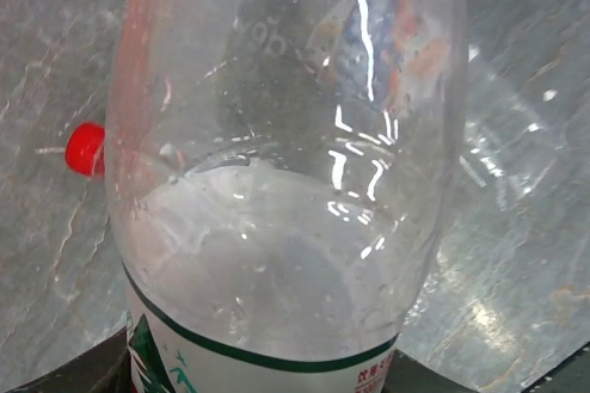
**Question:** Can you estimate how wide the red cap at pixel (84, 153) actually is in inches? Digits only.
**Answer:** 0.8

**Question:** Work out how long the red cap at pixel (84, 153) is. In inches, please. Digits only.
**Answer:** 1.2

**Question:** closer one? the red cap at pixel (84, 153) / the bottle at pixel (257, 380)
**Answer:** bottle

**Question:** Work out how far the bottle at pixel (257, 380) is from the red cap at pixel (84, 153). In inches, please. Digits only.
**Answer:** 9.3

